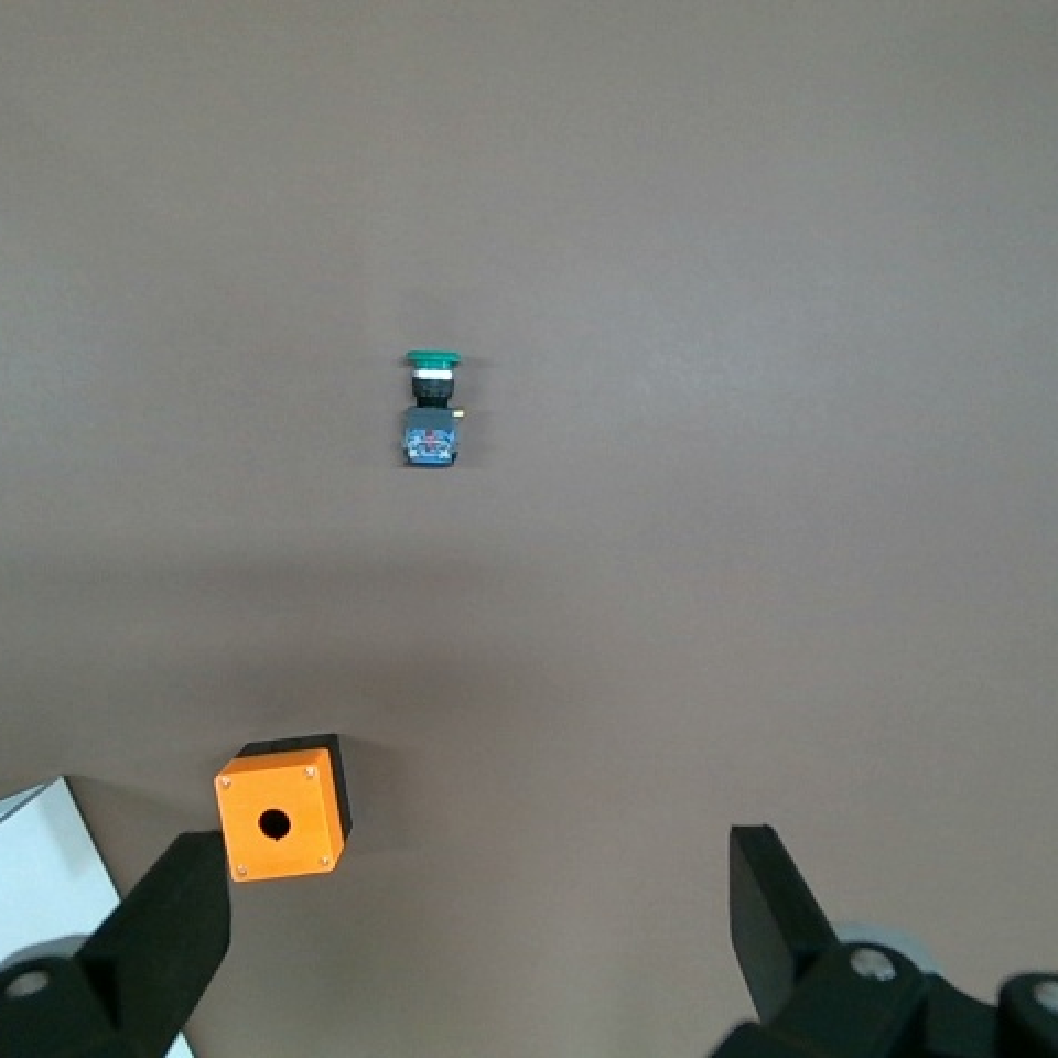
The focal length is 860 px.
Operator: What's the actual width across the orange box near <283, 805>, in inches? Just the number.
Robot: 3.5
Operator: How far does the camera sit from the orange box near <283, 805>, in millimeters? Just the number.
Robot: 589
